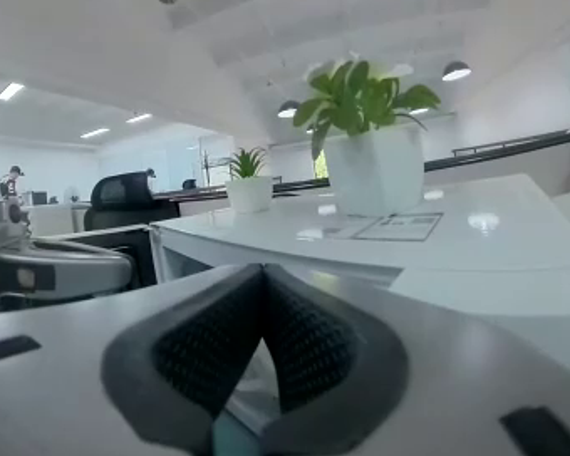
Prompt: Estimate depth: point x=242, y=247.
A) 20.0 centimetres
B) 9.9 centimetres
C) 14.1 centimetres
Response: A) 20.0 centimetres

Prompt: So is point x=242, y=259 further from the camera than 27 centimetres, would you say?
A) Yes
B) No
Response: B) No

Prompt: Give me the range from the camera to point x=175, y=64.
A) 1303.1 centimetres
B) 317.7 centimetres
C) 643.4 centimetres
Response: B) 317.7 centimetres

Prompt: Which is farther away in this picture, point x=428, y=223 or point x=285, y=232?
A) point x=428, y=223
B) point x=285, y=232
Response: B) point x=285, y=232

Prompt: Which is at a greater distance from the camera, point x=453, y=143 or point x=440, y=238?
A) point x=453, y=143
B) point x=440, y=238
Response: A) point x=453, y=143

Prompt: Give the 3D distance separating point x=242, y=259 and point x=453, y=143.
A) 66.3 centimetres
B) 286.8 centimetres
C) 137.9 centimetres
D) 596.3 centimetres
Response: D) 596.3 centimetres

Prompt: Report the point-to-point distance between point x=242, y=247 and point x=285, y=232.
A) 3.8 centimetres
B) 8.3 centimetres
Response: A) 3.8 centimetres

